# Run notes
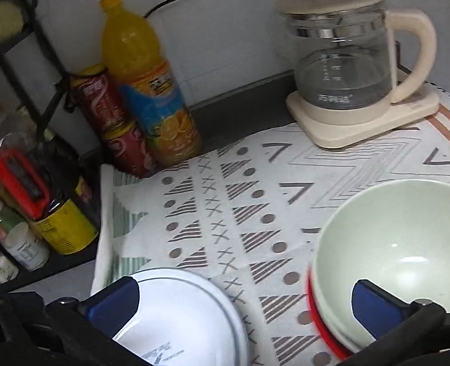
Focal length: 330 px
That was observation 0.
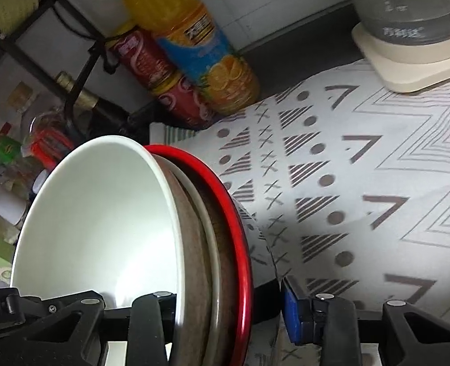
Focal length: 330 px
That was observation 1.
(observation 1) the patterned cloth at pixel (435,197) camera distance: 0.249 metres
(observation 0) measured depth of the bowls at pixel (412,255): 0.252 metres
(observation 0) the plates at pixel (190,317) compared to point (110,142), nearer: the plates at pixel (190,317)
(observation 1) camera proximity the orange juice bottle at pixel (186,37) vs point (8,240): the orange juice bottle at pixel (186,37)
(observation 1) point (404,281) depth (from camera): 0.229 metres
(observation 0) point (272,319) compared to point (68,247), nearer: point (272,319)
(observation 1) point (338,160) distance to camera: 0.331 metres
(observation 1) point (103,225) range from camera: 0.186 metres
